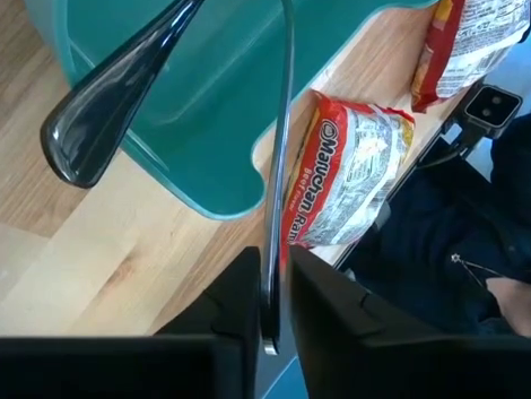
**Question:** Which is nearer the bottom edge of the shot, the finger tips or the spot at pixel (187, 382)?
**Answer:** the spot at pixel (187, 382)

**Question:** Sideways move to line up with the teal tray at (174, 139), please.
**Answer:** left: 4.1 centimetres

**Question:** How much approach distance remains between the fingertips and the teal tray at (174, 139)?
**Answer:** 6.6 centimetres

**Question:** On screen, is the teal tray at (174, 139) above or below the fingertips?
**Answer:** above

